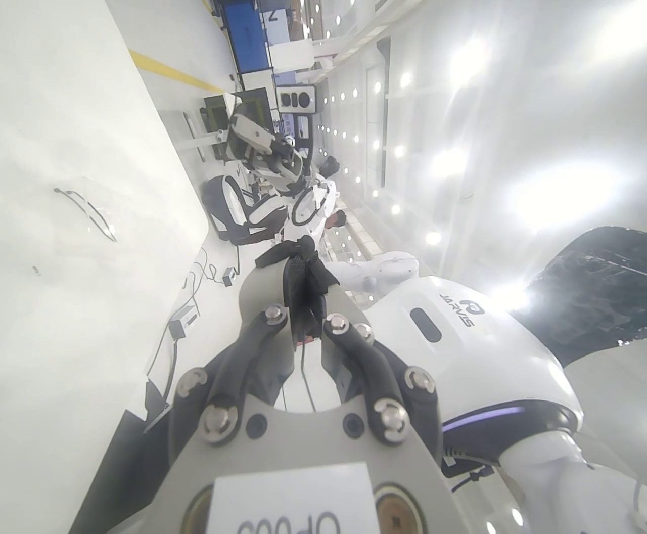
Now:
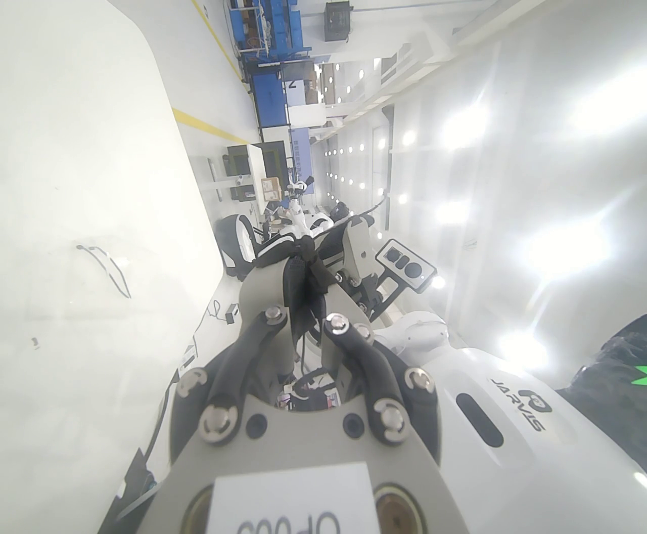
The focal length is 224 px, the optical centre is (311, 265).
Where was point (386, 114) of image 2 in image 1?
[382, 50]
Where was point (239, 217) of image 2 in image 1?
[225, 178]
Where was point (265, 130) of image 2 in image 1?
[245, 76]
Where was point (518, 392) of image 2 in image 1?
[461, 303]
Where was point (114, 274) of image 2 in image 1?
[96, 218]
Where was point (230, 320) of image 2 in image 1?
[228, 283]
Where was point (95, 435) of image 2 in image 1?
[104, 349]
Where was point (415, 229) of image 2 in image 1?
[410, 184]
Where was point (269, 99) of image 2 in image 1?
[247, 37]
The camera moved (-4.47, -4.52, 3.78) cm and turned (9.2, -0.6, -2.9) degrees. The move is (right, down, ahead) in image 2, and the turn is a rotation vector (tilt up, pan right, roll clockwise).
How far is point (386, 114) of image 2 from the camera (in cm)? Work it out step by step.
In image 1: (382, 50)
Lens distortion: small
Corrected for the turn = (382, 50) rotated by (-9.2, 0.6, 2.9) degrees = (384, 113)
Shift in x = 384 − 386 = -2 px, too small to triangulate
Depth by eye ≈ 613.0 cm
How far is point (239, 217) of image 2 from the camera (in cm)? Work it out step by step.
In image 1: (225, 178)
Lens distortion: small
Corrected for the turn = (225, 178) rotated by (-9.2, 0.6, 2.9) degrees = (235, 214)
Shift in x = 235 − 239 = -4 px, too small to triangulate
Depth by eye ≈ 257.0 cm
